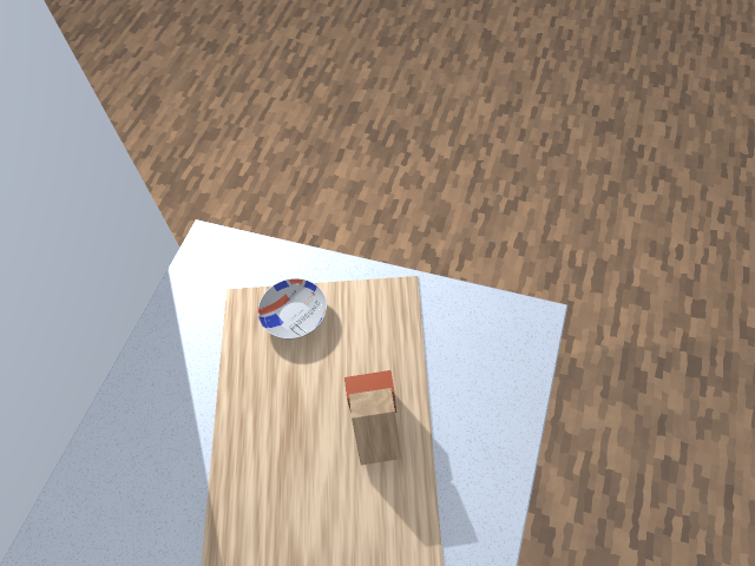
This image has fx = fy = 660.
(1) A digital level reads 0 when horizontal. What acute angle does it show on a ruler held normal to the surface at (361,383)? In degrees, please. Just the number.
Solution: 90
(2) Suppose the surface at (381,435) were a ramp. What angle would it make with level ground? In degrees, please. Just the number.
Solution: 67
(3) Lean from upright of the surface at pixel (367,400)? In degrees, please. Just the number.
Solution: 67
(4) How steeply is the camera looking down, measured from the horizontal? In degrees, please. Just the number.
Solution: 58
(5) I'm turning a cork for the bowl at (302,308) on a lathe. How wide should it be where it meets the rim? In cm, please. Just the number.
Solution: 10.5
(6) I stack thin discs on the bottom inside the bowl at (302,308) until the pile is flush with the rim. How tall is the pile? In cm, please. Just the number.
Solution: 2.8
